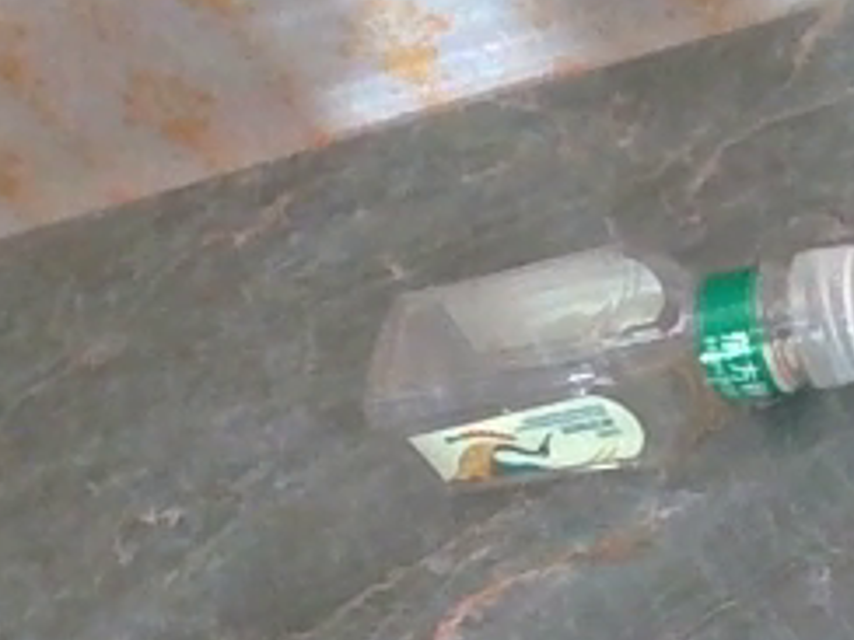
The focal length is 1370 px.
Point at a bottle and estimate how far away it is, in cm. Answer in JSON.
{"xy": [589, 361], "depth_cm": 41.8}
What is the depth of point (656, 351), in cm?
41.7
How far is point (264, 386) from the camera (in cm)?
57.6
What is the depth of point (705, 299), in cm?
40.6
